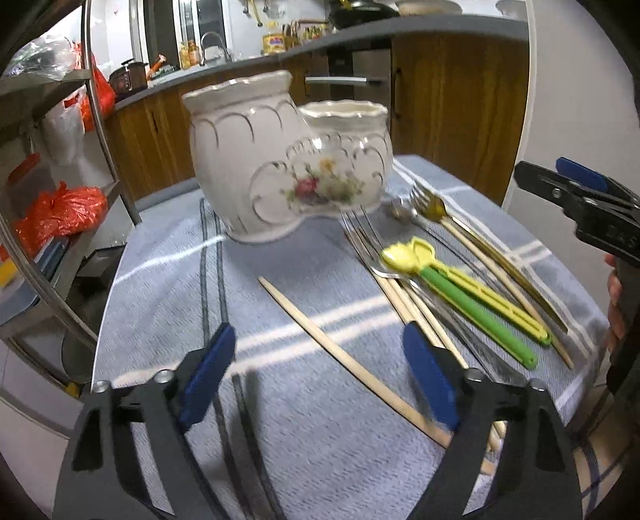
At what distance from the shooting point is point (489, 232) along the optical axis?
0.651ft

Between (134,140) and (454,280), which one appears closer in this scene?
(454,280)

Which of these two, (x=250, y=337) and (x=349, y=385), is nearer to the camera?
(x=349, y=385)

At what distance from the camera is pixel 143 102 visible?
37.15 inches

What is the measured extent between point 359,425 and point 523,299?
149 millimetres

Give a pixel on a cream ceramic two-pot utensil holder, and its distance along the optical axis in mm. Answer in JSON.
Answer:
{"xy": [280, 160], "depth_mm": 157}

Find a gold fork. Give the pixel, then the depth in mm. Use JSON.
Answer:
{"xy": [432, 204], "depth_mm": 212}

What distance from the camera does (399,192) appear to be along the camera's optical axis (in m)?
0.256

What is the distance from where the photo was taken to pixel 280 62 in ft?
3.720

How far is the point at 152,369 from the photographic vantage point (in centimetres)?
12.3

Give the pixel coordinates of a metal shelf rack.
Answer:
[98, 121]

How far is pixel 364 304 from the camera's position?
0.511 ft

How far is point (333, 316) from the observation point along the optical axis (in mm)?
151

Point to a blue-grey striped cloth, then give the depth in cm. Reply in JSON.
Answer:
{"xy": [168, 288], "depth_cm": 17.4}

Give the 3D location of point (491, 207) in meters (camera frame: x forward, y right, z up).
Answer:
(0.230, 0.204, 0.064)

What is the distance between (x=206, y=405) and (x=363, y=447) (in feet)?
0.246

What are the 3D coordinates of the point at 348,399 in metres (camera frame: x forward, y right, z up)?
(0.112, 0.016, -0.070)

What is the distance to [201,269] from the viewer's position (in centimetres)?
18.8

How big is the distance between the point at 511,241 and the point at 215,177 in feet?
0.878

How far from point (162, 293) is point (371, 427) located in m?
0.177
